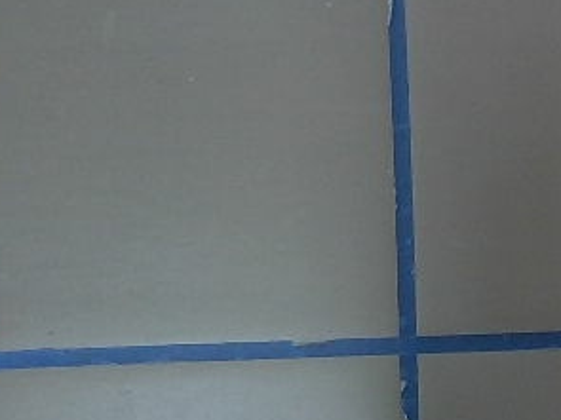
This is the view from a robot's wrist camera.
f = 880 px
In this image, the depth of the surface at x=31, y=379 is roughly 0.497 meters.
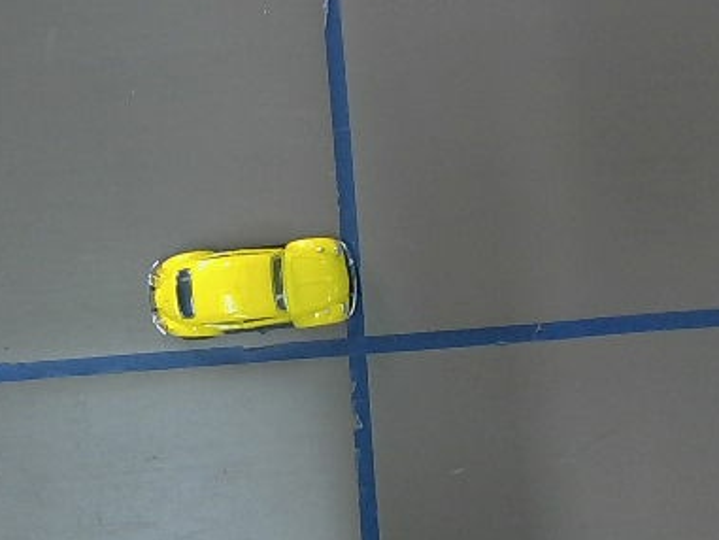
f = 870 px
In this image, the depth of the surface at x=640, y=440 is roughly 0.494 meters.
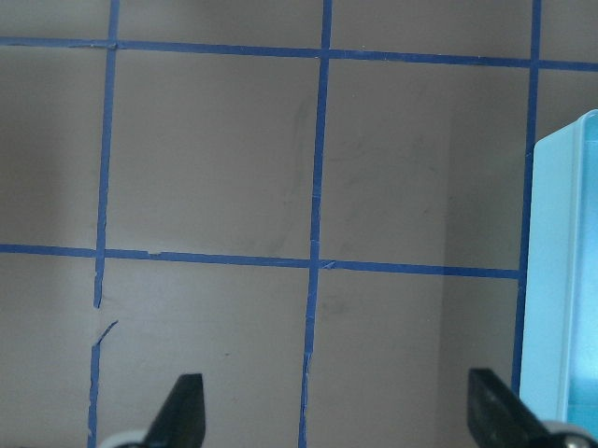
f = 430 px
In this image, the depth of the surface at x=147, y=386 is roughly 0.500 meters.
